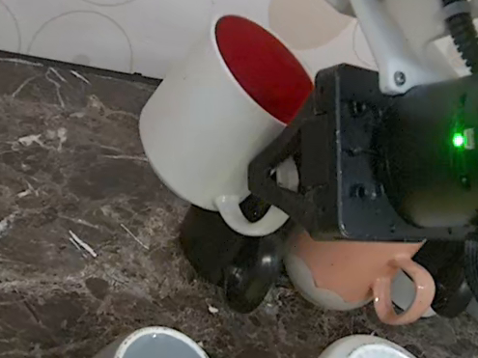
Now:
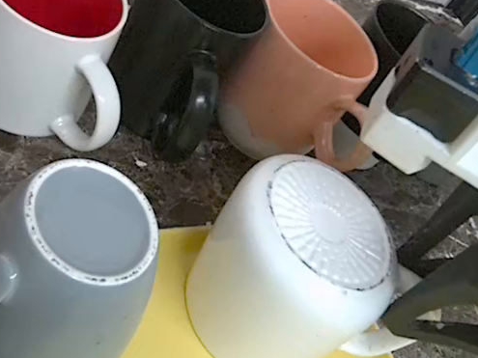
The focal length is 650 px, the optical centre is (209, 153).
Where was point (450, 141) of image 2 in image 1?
moved
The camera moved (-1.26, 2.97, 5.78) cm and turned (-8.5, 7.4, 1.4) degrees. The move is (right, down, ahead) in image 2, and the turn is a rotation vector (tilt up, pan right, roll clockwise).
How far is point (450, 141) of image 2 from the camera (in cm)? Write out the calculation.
In image 1: it moved, so can't triangulate
Estimated depth: about 25.3 cm
